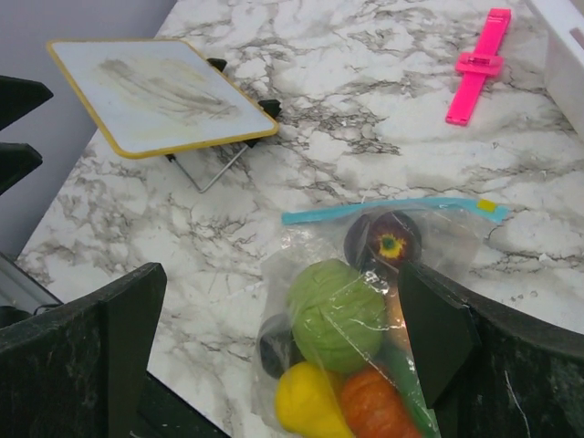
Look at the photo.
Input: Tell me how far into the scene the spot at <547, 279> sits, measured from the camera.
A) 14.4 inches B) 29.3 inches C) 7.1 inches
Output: A) 14.4 inches
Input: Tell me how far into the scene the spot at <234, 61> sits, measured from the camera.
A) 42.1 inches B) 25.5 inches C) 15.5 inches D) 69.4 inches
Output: B) 25.5 inches
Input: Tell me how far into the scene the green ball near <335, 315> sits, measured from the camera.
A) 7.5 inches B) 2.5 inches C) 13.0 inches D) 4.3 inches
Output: C) 13.0 inches
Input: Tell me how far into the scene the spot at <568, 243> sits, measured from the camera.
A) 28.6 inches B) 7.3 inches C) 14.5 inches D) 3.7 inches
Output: C) 14.5 inches
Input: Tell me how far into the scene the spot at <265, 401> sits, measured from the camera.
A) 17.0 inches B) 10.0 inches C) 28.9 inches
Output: A) 17.0 inches
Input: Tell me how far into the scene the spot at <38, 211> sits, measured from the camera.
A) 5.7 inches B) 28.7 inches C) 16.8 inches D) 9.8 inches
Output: B) 28.7 inches
